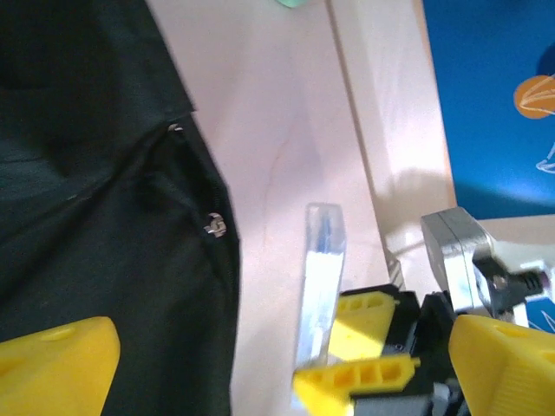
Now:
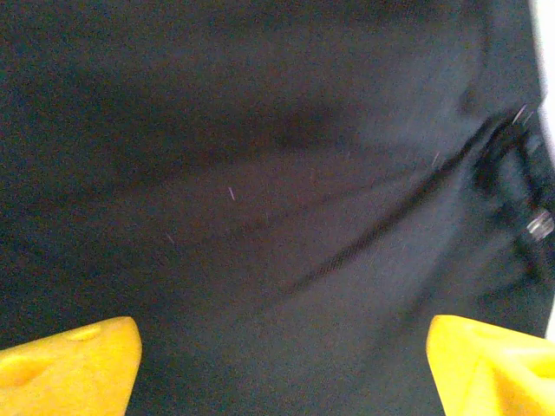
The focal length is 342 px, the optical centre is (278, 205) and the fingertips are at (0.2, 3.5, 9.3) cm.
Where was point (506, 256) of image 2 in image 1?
[193, 260]
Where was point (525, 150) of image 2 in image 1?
[187, 162]
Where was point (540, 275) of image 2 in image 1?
[224, 268]
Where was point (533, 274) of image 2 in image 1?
[219, 269]
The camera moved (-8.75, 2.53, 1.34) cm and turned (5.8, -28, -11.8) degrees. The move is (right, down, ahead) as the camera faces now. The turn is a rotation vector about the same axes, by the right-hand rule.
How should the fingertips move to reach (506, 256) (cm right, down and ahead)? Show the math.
Same point in image 1: (193, 260)
Lens distortion: small
Corrected for the turn = (193, 260) rotated by (-5.8, 28, 11.8) degrees = (349, 295)
Shift in x = 349 - 506 = -157 px
Pixels from centre = 349 - 278 = 71 px
Depth = (focal length * move right - pixels from centre * move ahead) / shift = (342 * (-8.75) - 71 * 1.34) / (-157) = (-2992.5 - 95.14) / (-157) = -3087.64 / (-157) = 19.7 cm
Right of the camera ~ 13.3 cm
Down from the camera ~ 3.0 cm
Offset = (right, down, depth) - fingertips = (13.3, 3.0, 19.7) - (0.2, 3.5, 9.3) = (13.1, -0.5, 10.4) cm
Between the fingers? no
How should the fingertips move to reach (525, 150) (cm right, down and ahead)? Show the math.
Same point in image 1: (187, 162)
Lens distortion: small
Corrected for the turn = (187, 162) rotated by (-5.8, 28, 11.8) degrees = (364, 197)
Shift in x = 364 - 525 = -161 px
Pixels from centre = 364 - 278 = 86 px
Depth = (focal length * move right - pixels from centre * move ahead) / shift = (342 * (-8.75) - 86 * 1.34) / (-161) = (-2992.5 - 115.24) / (-161) = -3107.74 / (-161) = 19.3 cm
Right of the camera ~ 14.2 cm
Down from the camera ~ -3.2 cm
Offset = (right, down, depth) - fingertips = (14.2, -3.2, 19.3) - (0.2, 3.5, 9.3) = (14.0, -6.7, 10.0) cm
Between the fingers? no
